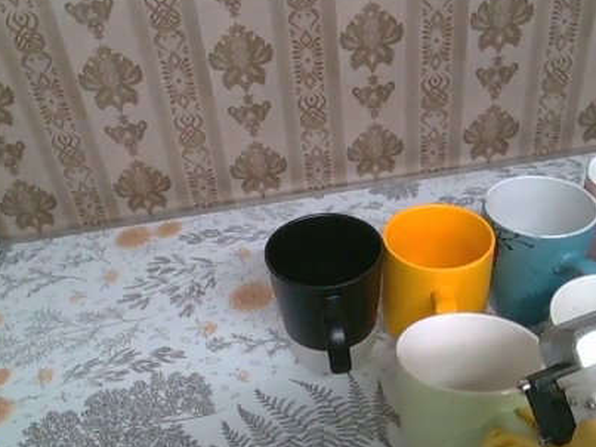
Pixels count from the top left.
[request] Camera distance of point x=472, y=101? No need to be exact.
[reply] approximately 68cm
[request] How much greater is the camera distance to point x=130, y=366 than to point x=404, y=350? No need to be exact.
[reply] approximately 14cm
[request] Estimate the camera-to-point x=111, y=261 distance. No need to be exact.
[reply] approximately 61cm
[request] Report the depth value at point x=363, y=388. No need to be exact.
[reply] approximately 44cm
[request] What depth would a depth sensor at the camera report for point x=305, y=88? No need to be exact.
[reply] approximately 65cm
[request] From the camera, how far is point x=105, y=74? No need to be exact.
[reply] approximately 61cm
